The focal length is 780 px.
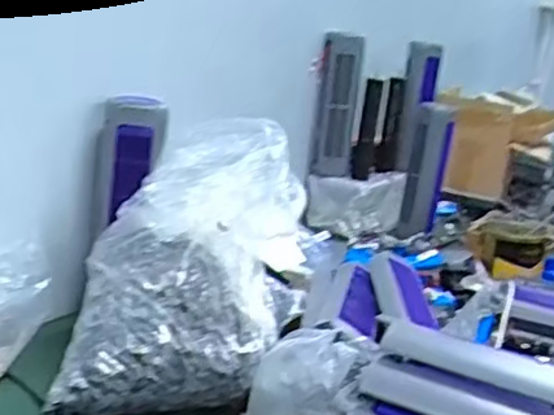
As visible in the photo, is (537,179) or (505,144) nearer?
(505,144)

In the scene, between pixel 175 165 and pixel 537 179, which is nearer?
pixel 175 165

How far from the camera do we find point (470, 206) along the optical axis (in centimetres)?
203.4

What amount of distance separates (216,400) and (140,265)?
0.602 feet

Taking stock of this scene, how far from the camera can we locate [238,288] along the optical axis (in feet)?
2.82

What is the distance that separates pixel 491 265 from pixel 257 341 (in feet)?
2.22

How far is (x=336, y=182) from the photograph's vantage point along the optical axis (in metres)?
1.72

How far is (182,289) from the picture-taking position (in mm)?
859

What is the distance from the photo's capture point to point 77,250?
43.07 inches

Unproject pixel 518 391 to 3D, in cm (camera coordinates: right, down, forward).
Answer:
(15.2, 11.6, 49.5)

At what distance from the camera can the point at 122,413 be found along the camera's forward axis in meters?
0.85

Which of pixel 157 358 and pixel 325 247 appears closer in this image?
pixel 157 358

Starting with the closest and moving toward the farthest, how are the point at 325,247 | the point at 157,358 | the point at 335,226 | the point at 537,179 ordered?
the point at 157,358 → the point at 325,247 → the point at 335,226 → the point at 537,179

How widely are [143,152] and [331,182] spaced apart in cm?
72.4

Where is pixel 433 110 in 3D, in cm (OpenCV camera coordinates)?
(32.8, -20.2, 163.6)

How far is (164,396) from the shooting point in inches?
33.34

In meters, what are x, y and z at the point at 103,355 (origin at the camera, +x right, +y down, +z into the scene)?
(-0.186, 0.159, 0.834)

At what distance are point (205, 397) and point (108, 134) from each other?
0.40 metres

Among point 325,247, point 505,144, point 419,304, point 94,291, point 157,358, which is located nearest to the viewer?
point 157,358

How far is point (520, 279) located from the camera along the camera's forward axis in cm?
135.1

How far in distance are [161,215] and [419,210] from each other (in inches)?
34.68

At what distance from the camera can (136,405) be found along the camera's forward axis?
2.779 ft

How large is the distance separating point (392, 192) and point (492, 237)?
41.3cm
